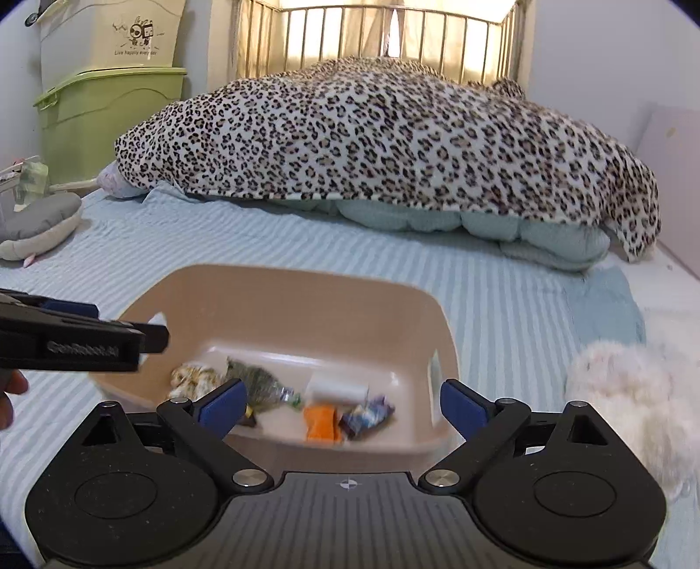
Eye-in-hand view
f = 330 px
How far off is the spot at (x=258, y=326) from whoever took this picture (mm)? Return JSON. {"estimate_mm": 365}
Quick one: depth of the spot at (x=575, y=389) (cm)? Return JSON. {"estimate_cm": 29.7}
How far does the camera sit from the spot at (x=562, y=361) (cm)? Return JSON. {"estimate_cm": 40.4}
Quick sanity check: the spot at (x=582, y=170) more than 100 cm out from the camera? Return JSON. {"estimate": false}
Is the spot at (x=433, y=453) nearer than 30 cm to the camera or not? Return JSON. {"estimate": true}
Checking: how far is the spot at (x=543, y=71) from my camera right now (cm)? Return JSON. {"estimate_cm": 82.2}
